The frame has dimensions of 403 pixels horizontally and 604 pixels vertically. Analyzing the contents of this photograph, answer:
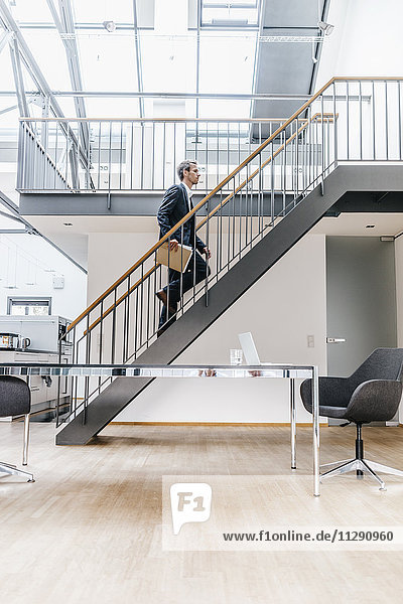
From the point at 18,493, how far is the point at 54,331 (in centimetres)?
645

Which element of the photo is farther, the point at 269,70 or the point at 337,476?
the point at 269,70

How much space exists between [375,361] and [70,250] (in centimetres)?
567

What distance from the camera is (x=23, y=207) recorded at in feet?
21.5

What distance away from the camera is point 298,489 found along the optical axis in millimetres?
3516

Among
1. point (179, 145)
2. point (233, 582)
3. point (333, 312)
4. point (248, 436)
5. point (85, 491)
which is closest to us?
point (233, 582)

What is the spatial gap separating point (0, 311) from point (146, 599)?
37.3ft

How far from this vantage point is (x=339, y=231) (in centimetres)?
751

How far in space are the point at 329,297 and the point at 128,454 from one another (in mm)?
3804

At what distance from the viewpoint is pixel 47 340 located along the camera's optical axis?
9.60 meters

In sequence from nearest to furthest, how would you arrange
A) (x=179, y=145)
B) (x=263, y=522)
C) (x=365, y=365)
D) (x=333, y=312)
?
1. (x=263, y=522)
2. (x=365, y=365)
3. (x=333, y=312)
4. (x=179, y=145)

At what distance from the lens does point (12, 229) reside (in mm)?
12297

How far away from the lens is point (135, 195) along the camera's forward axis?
21.8 ft

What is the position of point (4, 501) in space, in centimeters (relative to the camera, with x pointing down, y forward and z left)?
(109, 315, 108)

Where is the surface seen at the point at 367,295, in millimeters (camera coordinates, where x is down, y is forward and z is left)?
(-87, 7641, -2194)

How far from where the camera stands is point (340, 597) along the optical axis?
6.01 ft

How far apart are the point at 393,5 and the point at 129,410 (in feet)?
19.5

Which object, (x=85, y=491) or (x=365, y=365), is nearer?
(x=85, y=491)

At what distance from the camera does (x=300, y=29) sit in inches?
371

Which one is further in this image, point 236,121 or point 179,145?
point 179,145

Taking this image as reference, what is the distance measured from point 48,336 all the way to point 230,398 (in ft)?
12.3

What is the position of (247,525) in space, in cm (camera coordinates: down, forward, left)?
(105, 270, -21)

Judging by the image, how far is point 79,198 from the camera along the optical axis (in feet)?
21.7
